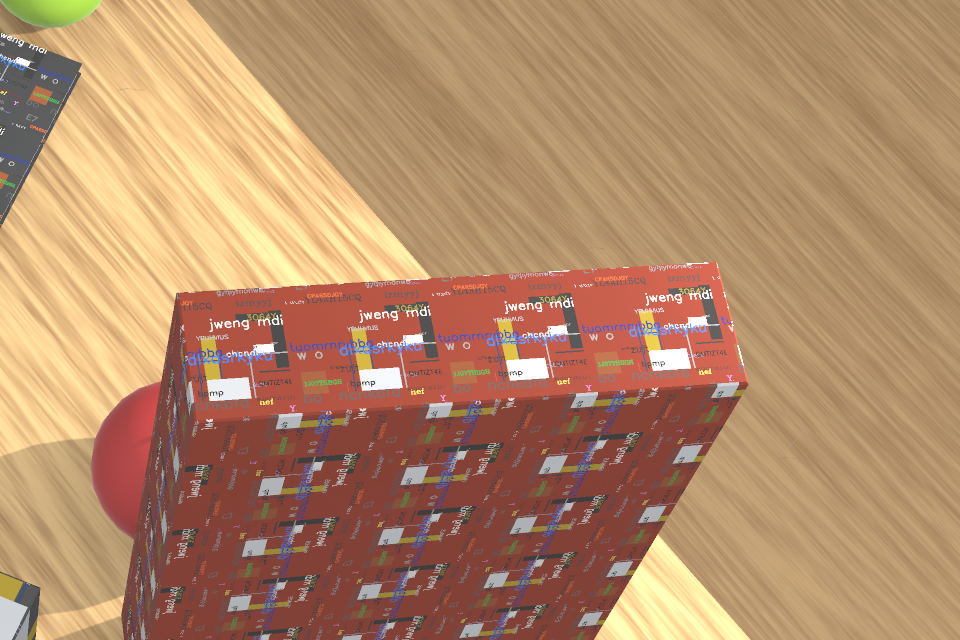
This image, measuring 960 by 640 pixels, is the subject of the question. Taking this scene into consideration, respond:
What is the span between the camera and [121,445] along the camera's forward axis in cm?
104.4

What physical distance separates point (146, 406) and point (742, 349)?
133.9cm

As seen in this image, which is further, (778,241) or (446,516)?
(778,241)

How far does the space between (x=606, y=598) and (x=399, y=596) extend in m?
0.096

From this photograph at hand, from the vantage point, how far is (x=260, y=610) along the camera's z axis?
0.960 metres

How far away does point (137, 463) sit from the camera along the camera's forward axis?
3.408ft

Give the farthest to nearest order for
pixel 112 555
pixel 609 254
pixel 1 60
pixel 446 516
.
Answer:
pixel 609 254 → pixel 1 60 → pixel 112 555 → pixel 446 516

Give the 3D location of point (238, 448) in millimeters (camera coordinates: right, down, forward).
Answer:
(-83, 44, 830)

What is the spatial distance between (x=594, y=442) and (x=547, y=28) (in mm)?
1639

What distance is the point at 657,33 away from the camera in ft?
8.216

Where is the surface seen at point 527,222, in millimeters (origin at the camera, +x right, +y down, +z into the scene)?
(46, -95, 2355)

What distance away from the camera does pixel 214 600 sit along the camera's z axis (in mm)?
943

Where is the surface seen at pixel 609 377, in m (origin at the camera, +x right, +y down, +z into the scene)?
(0.045, 0.020, 0.847)

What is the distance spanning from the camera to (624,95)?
245.6 cm

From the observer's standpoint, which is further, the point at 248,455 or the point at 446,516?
the point at 446,516

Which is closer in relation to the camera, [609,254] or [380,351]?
[380,351]

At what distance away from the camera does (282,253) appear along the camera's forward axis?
1180 mm

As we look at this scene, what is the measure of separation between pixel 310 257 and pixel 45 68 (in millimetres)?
163

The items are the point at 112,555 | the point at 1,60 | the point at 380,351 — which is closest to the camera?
the point at 380,351

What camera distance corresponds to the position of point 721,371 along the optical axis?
33.74 inches

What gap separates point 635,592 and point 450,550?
0.675ft

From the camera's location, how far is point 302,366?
0.825m

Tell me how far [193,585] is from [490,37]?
158.6 centimetres
